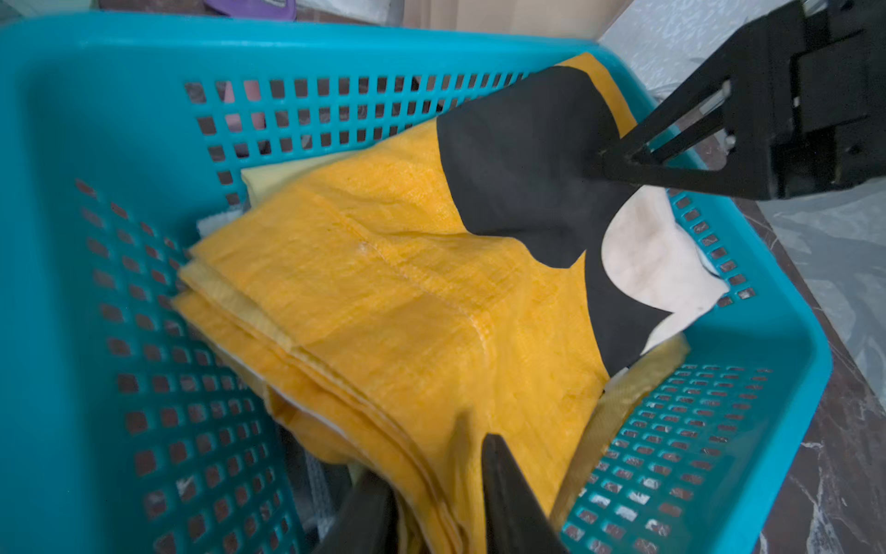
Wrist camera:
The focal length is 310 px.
Aiming the tool tip at the pillowcase near x=384, y=287 without moving forward requires 23 millimetres to the left and 28 millimetres up.
The pillowcase near x=384, y=287 lies at roughly 123 millimetres from the camera.
